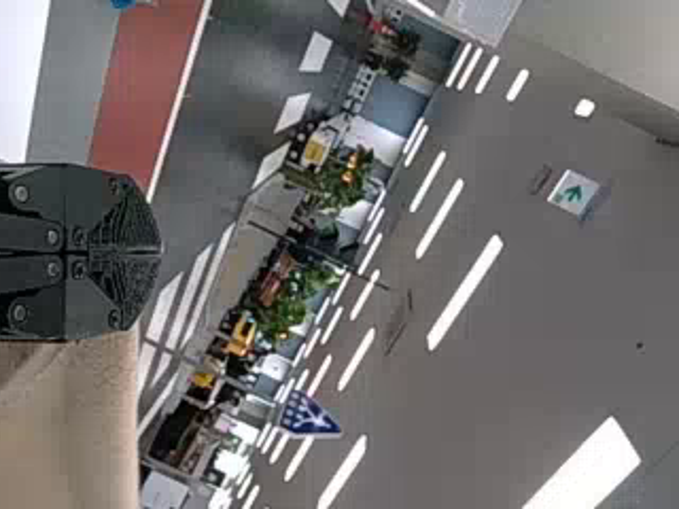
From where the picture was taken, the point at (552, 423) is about 2424 millimeters away.
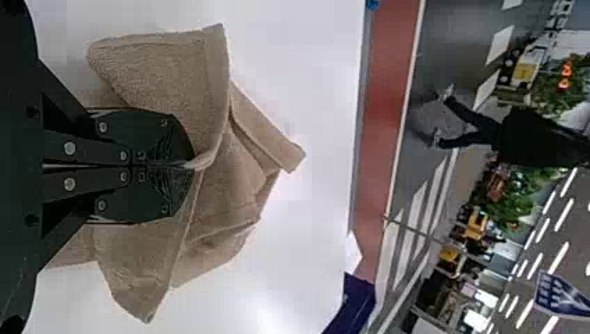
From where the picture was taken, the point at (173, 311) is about 376 millimeters away.
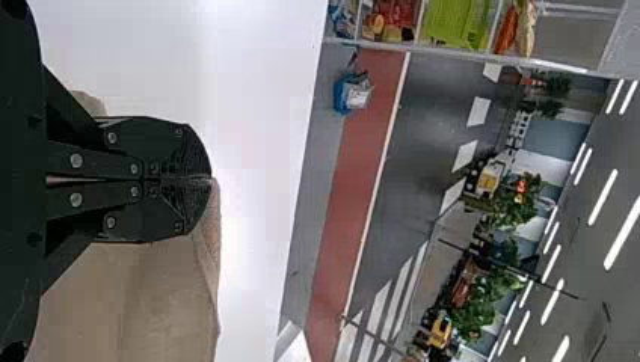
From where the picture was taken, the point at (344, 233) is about 3018 millimeters away.
